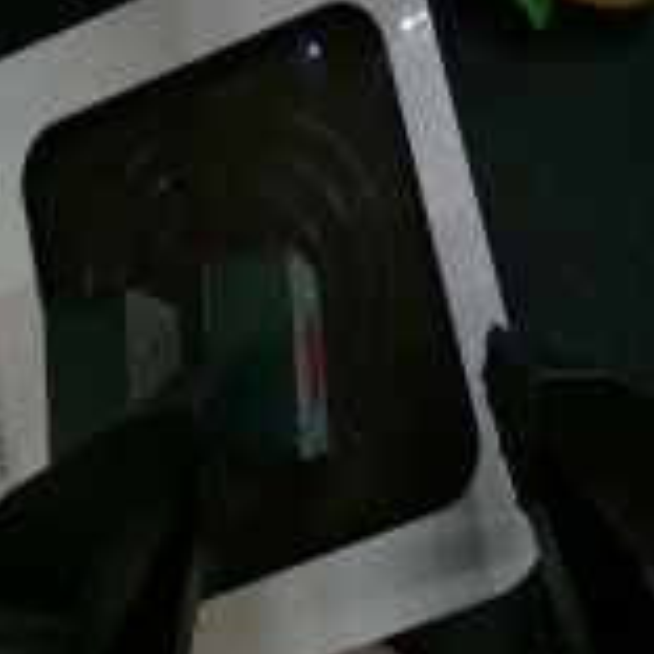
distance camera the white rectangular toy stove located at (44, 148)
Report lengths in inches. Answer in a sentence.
It's roughly 7.9 inches from the lens.
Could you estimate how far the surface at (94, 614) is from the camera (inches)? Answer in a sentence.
That's 3.0 inches.
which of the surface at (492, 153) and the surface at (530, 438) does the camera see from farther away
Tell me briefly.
the surface at (492, 153)
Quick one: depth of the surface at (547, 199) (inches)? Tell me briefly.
8.5 inches from the camera.
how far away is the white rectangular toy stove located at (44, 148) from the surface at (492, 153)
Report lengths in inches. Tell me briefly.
roughly 5.7 inches
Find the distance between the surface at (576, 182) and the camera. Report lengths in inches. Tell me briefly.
8.5 inches or so.
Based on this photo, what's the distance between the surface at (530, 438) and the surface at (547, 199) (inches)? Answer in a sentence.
The distance is about 4.3 inches.
